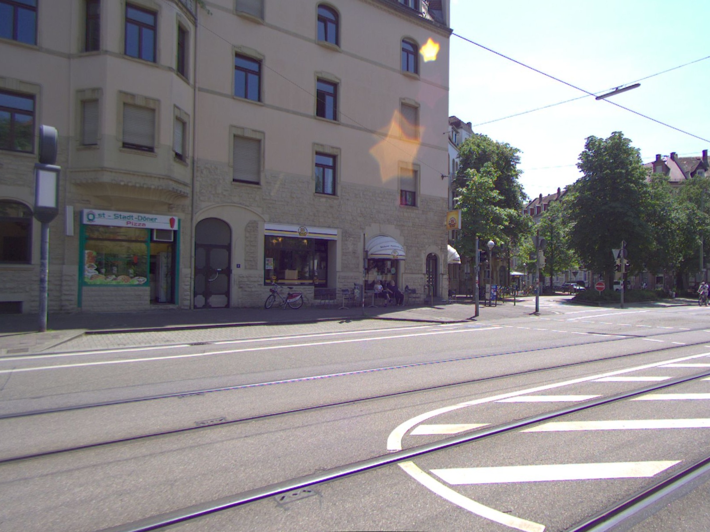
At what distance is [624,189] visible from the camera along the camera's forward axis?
33.0 metres

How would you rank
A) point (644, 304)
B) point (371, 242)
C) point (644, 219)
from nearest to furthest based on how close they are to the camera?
point (371, 242) → point (644, 304) → point (644, 219)

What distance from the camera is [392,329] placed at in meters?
13.1

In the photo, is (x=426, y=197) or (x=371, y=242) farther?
(x=426, y=197)

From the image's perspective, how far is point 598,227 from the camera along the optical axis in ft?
111

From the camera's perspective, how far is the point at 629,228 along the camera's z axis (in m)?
31.9

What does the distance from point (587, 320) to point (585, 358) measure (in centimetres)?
949

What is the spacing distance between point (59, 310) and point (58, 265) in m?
2.16

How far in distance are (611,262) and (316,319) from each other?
28906 millimetres

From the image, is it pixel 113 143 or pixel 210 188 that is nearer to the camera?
pixel 113 143

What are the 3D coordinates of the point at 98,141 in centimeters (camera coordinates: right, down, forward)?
(-858, -404, 1527)

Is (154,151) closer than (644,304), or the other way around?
(154,151)

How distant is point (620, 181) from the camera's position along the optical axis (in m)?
35.1

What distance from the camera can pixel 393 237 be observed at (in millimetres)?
22396

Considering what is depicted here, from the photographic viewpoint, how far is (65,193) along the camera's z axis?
15498 millimetres

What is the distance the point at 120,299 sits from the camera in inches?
642

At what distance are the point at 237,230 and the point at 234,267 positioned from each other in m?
1.49

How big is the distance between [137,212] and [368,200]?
10.4 meters

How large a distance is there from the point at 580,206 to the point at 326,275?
25.5 metres

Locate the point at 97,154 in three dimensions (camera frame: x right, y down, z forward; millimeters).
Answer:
(-8582, -3601, 15238)

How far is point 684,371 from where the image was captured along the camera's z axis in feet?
21.4

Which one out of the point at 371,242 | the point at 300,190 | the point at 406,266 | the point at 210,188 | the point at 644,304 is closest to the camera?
the point at 210,188

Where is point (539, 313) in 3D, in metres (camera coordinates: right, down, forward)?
(8.64, 2.15, 19.89)
